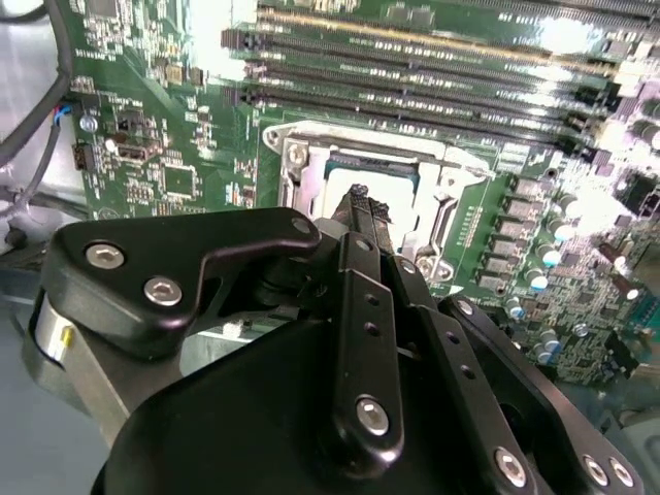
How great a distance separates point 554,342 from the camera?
21.8 centimetres

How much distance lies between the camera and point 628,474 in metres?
0.079

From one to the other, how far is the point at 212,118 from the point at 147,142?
34 millimetres

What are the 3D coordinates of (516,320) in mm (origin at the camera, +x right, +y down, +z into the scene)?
(99, 39, 214)

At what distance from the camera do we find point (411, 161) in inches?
7.09

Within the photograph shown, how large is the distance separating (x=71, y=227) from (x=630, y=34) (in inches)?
7.56

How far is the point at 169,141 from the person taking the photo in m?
0.192

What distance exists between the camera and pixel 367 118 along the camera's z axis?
175mm

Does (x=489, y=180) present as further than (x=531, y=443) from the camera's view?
Yes

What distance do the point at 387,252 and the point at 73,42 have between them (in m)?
0.162

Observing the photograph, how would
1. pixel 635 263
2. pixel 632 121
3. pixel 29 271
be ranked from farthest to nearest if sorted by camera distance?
pixel 29 271 → pixel 635 263 → pixel 632 121

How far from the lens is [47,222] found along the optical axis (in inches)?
9.48

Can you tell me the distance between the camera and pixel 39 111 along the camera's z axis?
15.9 centimetres

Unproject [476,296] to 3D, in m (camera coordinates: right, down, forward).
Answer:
(0.079, 0.027, 0.218)

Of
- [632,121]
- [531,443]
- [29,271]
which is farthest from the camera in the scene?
[29,271]

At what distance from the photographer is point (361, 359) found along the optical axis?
0.072 m

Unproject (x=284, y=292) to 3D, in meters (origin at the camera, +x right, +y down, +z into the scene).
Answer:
(-0.012, 0.012, 0.109)

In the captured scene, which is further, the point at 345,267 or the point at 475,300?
the point at 475,300

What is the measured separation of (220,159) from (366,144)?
6.9cm

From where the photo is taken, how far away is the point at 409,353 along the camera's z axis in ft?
0.310

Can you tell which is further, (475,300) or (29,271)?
(29,271)

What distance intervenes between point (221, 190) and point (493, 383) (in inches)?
5.93

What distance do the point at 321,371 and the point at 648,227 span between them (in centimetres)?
19.1
